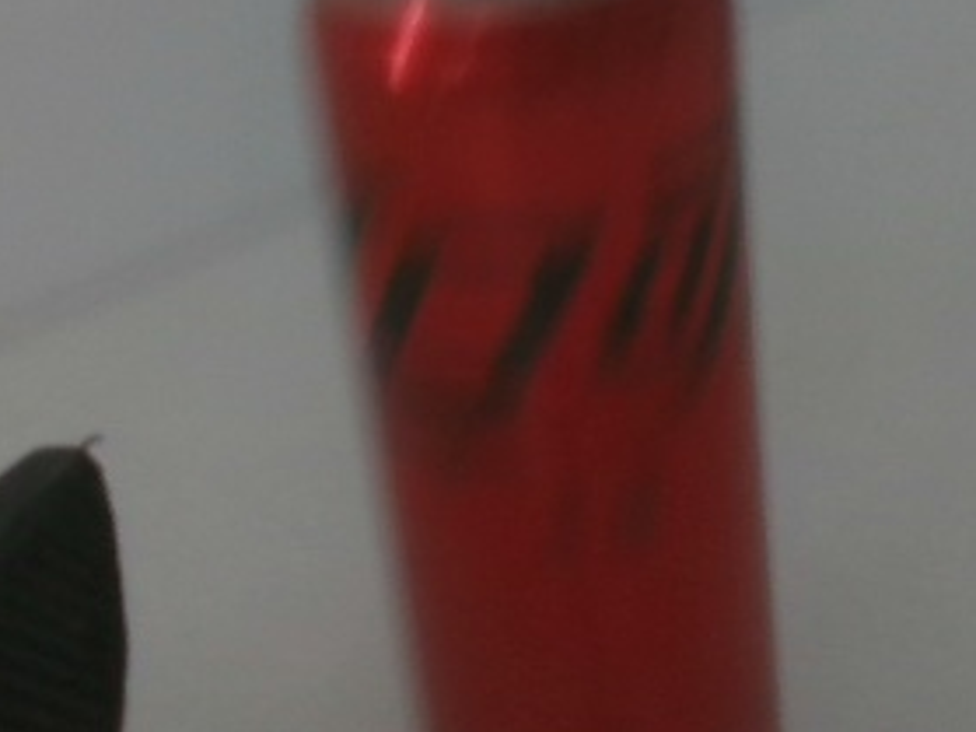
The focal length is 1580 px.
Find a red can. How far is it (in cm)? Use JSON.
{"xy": [561, 236], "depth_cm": 19.8}
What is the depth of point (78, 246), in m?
0.434
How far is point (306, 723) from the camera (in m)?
0.282
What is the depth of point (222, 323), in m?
0.405
